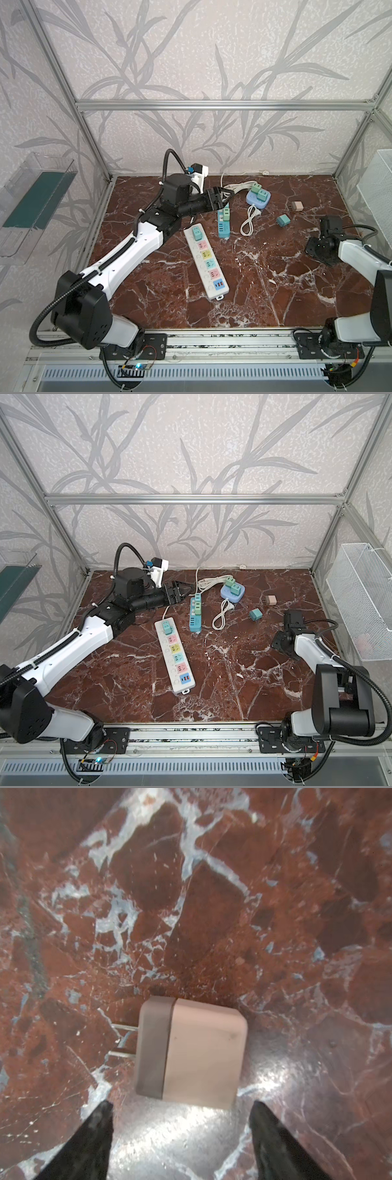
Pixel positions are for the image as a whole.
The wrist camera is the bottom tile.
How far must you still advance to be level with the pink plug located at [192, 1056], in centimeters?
1.2 cm
